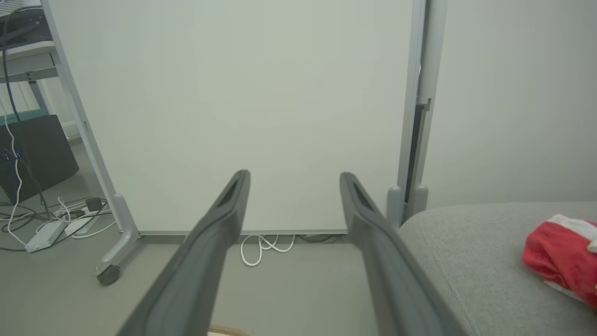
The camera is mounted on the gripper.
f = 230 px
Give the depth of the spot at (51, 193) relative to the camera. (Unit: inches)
Approx. 60.6 in
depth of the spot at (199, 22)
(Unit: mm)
Approx. 570 mm
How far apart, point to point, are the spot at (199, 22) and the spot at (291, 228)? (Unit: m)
Approx. 0.675 m
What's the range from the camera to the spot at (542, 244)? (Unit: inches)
Approx. 9.6 in
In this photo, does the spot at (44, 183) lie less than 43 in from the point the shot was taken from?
No
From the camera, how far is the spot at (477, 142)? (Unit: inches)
Approx. 24.9 in
